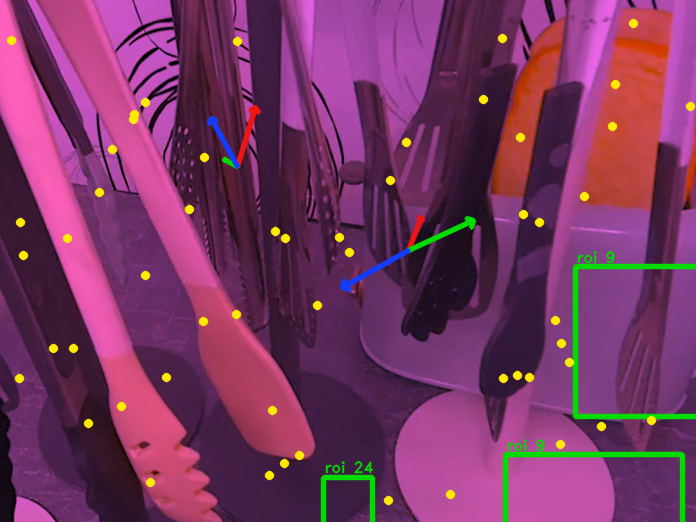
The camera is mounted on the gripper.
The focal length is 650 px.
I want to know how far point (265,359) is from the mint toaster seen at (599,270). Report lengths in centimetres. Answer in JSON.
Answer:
{"answer_cm": 27.0}
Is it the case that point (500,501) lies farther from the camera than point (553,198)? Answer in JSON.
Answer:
{"answer": true}
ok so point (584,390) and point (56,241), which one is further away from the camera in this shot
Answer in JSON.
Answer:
{"answer": "point (584,390)"}
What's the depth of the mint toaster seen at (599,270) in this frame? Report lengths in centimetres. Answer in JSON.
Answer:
{"answer_cm": 43.8}
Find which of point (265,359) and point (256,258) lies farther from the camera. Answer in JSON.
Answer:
{"answer": "point (256,258)"}
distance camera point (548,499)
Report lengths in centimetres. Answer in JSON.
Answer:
{"answer_cm": 46.5}
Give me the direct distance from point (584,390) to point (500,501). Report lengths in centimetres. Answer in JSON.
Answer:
{"answer_cm": 9.3}
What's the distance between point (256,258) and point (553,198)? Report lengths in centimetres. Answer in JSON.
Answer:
{"answer_cm": 13.6}
